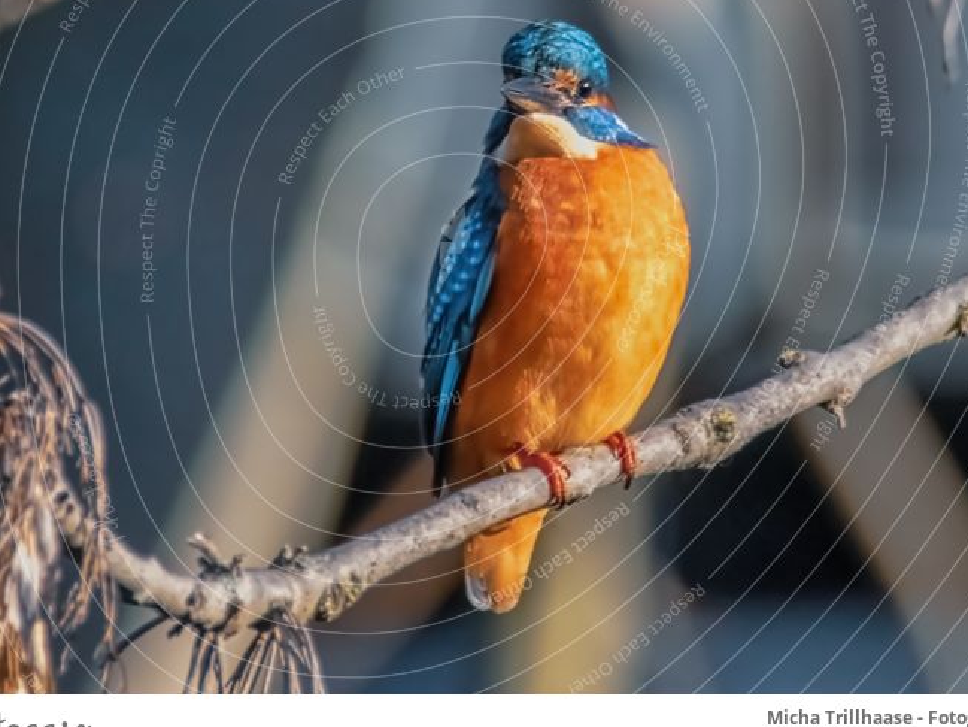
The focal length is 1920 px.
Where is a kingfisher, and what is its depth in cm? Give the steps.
Pixel: (546, 294)
Edge pixels: (497, 608), (586, 35)
Size in the image = sqrt((586 - 497)**2 + (608 - 35)**2) = 580 px
Physical size ~ 13.5 cm
Distance from the camera = focal length * physical size / size in the image = 1920 * 13.5 / 580 = 44.7 cm
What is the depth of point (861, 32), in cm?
46.7
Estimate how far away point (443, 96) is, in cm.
45.8
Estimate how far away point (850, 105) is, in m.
0.467
